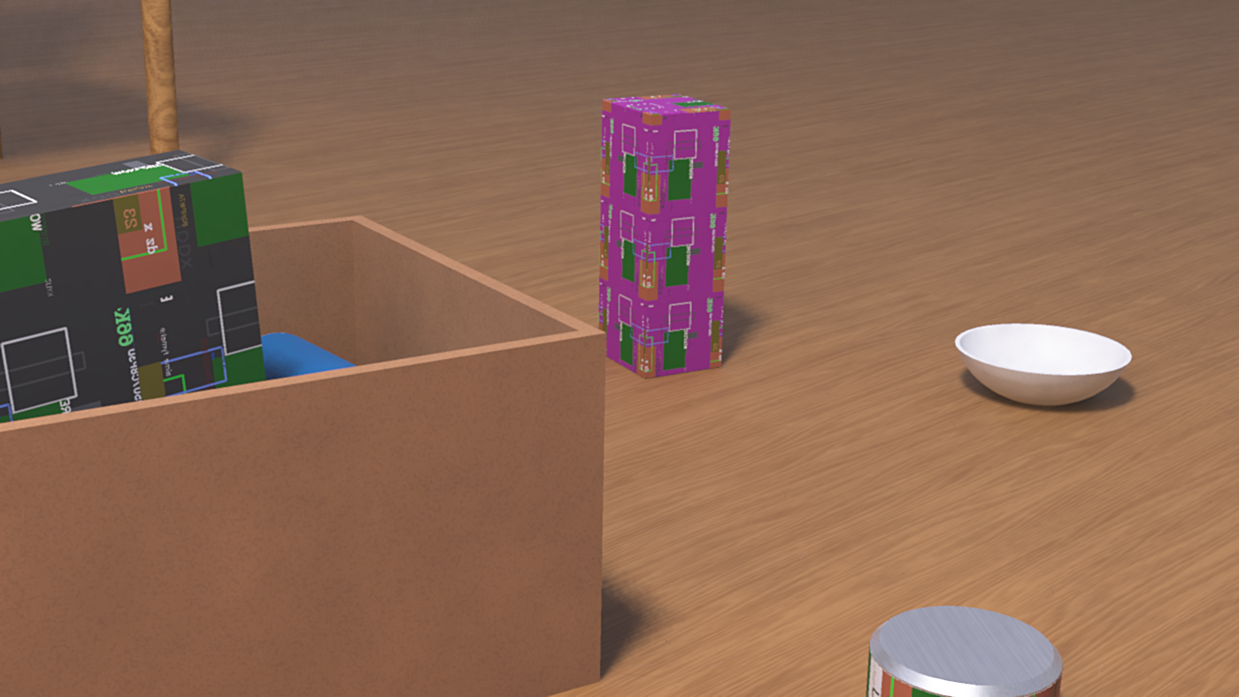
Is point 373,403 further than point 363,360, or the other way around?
point 363,360

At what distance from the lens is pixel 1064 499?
101.9 centimetres

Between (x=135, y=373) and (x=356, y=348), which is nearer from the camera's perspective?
(x=135, y=373)

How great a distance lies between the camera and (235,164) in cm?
193.9

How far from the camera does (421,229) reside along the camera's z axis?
1.65 meters

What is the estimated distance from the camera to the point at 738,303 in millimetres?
1419

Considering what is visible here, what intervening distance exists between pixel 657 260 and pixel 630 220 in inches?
1.44

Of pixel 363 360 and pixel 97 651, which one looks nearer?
pixel 97 651

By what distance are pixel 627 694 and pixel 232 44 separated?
2.37m

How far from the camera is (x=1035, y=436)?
1.12 m

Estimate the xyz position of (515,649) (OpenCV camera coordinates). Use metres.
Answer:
(-0.047, 0.135, 0.760)

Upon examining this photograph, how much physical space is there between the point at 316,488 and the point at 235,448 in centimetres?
4.0

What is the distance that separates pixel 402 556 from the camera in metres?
0.71

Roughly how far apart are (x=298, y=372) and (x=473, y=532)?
159 mm

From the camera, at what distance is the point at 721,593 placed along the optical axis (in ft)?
2.90

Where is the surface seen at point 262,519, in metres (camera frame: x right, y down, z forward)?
(-0.142, 0.068, 0.675)

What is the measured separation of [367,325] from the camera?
0.94 m
